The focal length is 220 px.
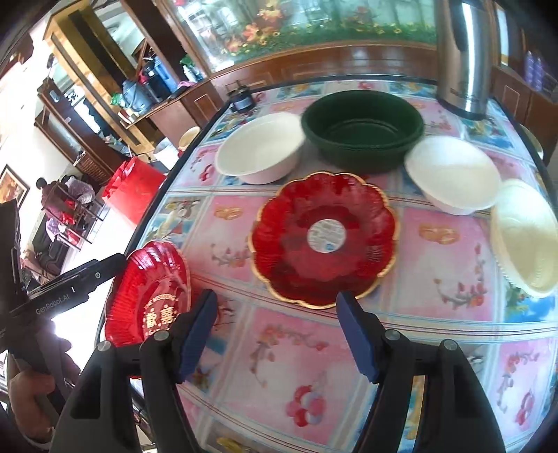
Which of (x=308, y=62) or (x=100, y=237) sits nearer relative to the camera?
(x=308, y=62)

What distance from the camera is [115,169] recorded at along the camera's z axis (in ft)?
9.040

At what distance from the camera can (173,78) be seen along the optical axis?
1097 millimetres

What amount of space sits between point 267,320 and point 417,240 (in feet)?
0.610

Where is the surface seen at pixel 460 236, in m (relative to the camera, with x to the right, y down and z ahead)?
(0.208, 0.001, 0.179)

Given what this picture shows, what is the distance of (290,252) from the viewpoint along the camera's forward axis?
0.247 metres

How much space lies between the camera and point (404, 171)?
244mm

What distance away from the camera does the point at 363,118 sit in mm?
310

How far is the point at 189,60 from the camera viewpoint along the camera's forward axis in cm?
96.2

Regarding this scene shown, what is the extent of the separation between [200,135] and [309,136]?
0.379m

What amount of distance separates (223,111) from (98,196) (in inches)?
156.76

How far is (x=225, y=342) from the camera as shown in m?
0.219

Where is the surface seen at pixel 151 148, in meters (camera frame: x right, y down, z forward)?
(-1.267, -0.887, 1.778)

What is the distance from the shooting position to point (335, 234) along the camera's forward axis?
0.777ft

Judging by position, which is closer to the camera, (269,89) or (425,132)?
(425,132)

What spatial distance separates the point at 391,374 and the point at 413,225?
0.663 feet

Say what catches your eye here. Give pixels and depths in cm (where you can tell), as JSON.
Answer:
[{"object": "dark green bowl", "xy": [363, 129], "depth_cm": 30.7}, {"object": "steel kettle", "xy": [464, 56]}, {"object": "white sticker", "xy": [323, 237], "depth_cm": 24.1}, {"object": "cream bowl", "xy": [527, 237]}, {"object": "smaller white bowl", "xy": [453, 174], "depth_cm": 20.2}]
